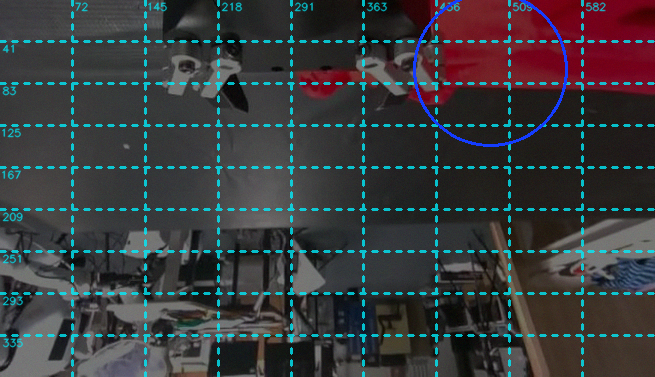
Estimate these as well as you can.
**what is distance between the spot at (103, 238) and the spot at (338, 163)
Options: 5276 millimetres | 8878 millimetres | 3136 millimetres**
3136 millimetres

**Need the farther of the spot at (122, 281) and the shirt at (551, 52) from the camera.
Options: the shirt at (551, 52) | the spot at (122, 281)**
the spot at (122, 281)

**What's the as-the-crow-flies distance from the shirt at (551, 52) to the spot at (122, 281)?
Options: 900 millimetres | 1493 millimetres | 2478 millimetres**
1493 millimetres

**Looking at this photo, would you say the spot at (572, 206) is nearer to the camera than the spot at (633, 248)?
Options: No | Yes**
Yes

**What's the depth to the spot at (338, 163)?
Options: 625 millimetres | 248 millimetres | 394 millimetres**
394 millimetres

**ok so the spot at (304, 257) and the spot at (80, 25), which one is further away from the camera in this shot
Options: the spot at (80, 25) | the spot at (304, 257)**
the spot at (304, 257)

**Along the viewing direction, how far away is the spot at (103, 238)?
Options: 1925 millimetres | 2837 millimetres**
2837 millimetres

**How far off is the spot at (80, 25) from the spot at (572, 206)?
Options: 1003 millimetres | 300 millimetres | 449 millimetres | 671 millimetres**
671 millimetres

